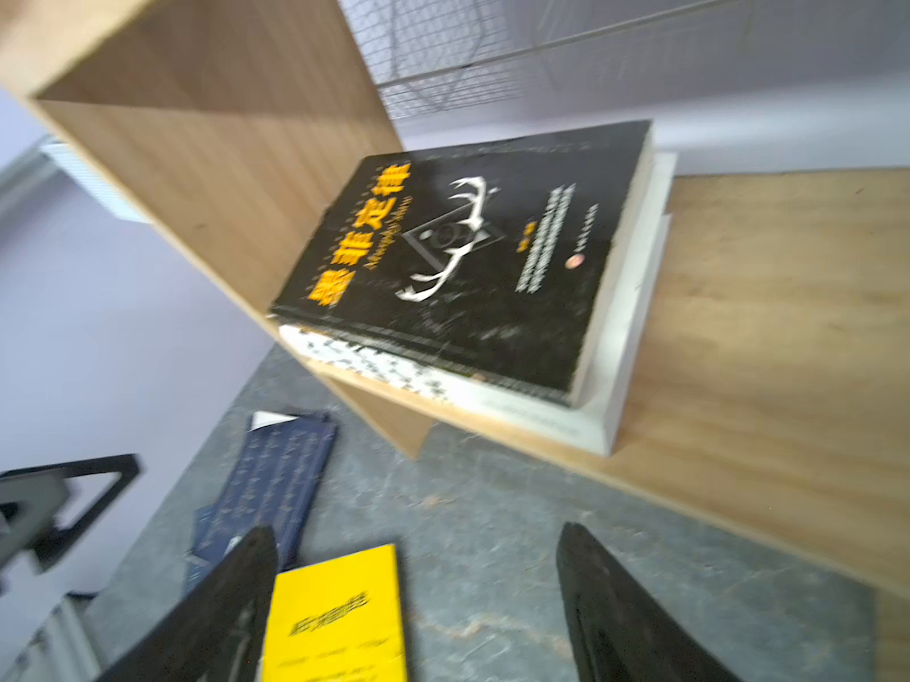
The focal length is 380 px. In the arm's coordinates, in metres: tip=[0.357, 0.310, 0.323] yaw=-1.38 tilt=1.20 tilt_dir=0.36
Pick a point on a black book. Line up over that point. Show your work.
Black book: pixel (467, 260)
Where the gripper would land: (568, 632)
Offset right in the picture ≈ 0.015 m (as if seen from straight overhead; perspective puts the point's pixel left of the landing spot)
Offset up in the picture ≈ 0.140 m
Picture right, in the arm's axes = (cos(yaw), sin(yaw)) = (cos(-1.38), sin(-1.38)) = (0.190, -0.982)
Picture up, in the arm's axes = (-sin(yaw), cos(yaw)) = (0.982, 0.190)
Move = offset right × picture right + offset up × picture up = 0.015 × (0.190, -0.982) + 0.140 × (0.982, 0.190) = (0.140, 0.012) m
Goal = tip + move = (0.357, 0.310) + (0.140, 0.012) = (0.497, 0.322) m
Length of the move = √(0.140² + 0.012²) = 0.141 m
Lined up before the move (within 0.02 m)? 0.141 ≥ 0.02, so no
